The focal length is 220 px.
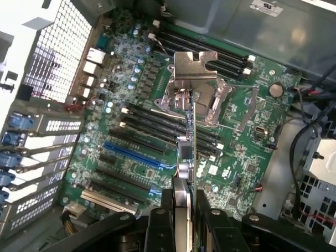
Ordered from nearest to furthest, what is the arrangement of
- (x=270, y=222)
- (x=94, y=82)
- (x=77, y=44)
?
(x=270, y=222) → (x=77, y=44) → (x=94, y=82)

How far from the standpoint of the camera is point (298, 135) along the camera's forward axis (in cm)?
28.0

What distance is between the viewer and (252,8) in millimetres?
231

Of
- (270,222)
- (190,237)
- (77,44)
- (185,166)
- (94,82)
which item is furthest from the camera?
(94,82)

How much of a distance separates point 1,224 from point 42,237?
0.055m

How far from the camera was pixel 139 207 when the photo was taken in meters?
0.330

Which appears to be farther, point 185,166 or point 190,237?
point 185,166

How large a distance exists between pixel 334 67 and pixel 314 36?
0.052 m

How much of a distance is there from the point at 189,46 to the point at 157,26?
0.179 ft

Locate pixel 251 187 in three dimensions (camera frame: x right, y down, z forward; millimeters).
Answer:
(126, 92, 326)

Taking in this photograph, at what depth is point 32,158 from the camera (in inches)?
9.42

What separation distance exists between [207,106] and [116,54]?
0.521ft

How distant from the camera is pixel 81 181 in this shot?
13.19 inches

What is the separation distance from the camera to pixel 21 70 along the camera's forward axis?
0.184 metres

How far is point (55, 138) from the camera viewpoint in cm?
26.9

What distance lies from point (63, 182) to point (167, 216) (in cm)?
28.9

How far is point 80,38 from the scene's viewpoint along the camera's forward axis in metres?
0.279

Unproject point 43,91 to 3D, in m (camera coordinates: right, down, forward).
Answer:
(-0.141, -0.039, 0.245)

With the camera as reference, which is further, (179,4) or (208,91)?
(208,91)

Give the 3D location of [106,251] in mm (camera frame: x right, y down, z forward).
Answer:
(-25, 53, 89)

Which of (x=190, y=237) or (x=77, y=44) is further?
(x=77, y=44)

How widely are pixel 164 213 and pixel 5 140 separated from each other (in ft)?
0.636

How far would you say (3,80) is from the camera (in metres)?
0.185
